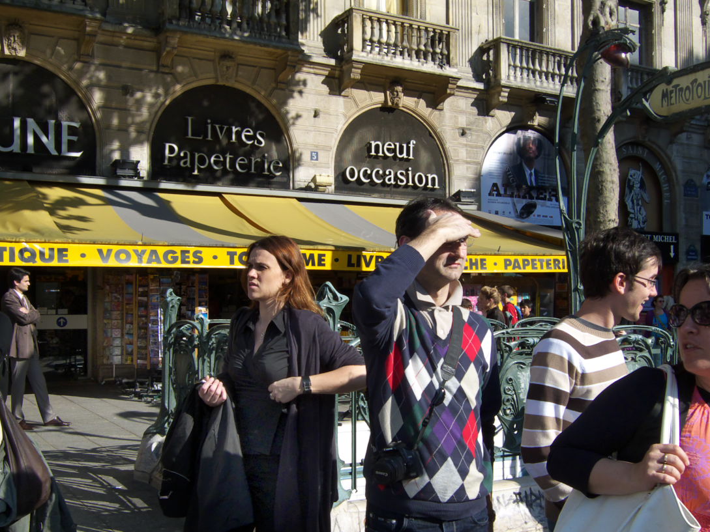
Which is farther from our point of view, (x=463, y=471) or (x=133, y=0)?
(x=133, y=0)

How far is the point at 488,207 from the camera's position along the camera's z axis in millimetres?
15280

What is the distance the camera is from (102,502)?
16.9ft

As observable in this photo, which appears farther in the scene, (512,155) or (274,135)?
(512,155)

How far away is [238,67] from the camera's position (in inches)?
497

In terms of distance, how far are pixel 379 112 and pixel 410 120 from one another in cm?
68

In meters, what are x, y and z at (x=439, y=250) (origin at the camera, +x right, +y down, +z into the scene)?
(0.26, -0.05, 2.42)

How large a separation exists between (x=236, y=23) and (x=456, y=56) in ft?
14.5

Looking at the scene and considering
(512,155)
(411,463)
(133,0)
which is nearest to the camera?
(411,463)

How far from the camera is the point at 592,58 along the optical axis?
7.49 m

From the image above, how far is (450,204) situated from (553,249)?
1073 centimetres

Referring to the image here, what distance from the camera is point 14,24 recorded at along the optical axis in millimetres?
10880

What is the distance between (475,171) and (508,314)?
5328 millimetres

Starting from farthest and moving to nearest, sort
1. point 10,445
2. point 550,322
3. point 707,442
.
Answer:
point 550,322
point 10,445
point 707,442

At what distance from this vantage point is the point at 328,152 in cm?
1345

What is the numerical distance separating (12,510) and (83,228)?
6.99 metres

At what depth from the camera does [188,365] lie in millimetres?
5056

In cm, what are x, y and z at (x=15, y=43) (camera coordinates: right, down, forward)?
(-477, -313, 1089)

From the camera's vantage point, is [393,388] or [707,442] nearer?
[707,442]

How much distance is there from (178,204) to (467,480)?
386 inches

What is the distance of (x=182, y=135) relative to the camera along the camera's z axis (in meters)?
12.2

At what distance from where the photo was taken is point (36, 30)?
36.5 ft

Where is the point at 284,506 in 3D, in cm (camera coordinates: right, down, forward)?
(-26, 87, 282)
